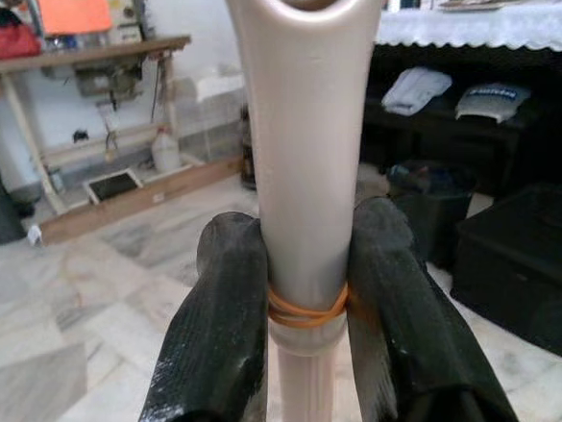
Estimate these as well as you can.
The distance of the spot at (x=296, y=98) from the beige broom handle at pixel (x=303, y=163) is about 1.2 centimeters.
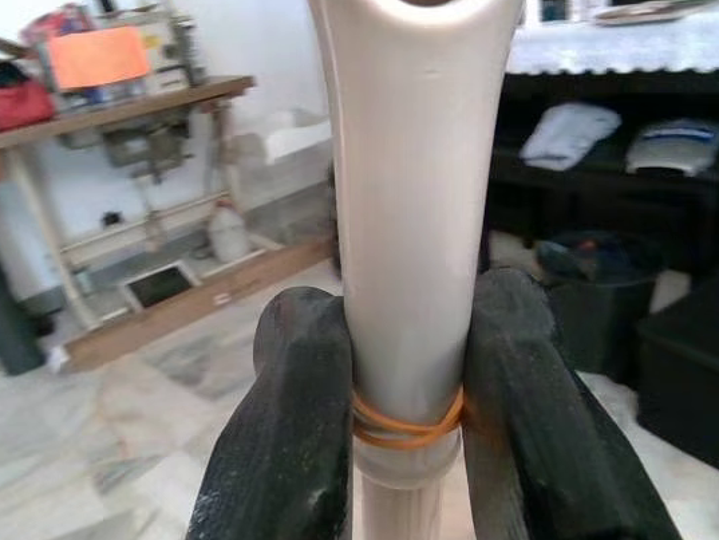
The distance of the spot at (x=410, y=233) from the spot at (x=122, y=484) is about 133.5 centimeters.
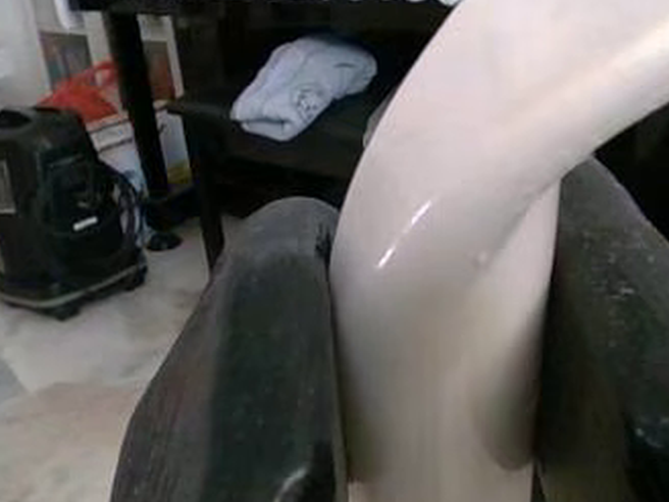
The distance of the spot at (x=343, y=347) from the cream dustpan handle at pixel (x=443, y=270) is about 1.4 centimeters.
